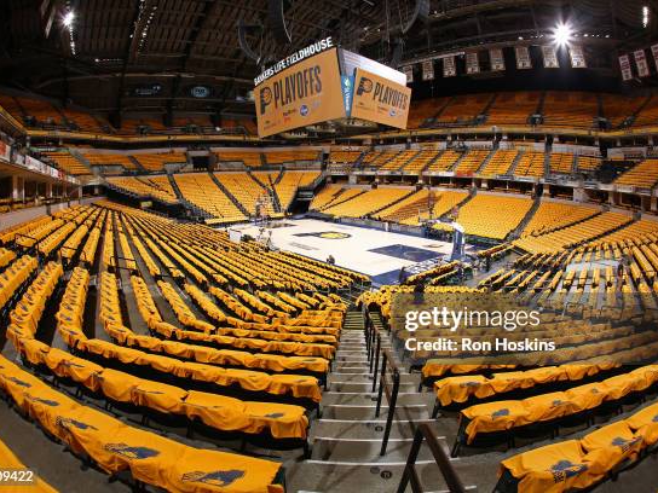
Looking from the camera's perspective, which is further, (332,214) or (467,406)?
(332,214)

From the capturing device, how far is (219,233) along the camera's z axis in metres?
28.3

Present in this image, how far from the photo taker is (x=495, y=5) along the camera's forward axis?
88.1 ft

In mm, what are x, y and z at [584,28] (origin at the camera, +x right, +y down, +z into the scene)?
(20837, -17797, 28510)

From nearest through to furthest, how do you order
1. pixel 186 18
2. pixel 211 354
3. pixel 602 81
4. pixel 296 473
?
pixel 296 473 → pixel 211 354 → pixel 186 18 → pixel 602 81

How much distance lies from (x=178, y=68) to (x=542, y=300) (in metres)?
42.5

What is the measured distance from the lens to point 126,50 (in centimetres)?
3319

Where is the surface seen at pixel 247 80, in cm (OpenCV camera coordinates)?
(-1038, -2109, 4373)

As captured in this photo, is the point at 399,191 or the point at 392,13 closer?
the point at 392,13

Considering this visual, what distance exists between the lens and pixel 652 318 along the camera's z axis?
7.86m

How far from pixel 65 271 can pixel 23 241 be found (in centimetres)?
397

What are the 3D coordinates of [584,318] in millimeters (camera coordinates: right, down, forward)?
(6730, 1895, 9208)

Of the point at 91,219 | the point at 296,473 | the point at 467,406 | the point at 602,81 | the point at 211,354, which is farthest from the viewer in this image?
the point at 602,81

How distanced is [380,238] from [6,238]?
23.4 metres

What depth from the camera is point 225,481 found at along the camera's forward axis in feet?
8.36

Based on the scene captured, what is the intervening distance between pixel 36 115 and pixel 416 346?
161 feet

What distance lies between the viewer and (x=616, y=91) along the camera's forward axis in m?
37.1

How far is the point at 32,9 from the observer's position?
73.5 feet

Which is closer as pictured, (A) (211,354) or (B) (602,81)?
(A) (211,354)

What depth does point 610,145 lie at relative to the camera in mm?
33204

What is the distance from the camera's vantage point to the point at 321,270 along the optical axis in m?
17.4

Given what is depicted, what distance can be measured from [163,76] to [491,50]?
34.7m

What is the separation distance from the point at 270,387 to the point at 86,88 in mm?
50134
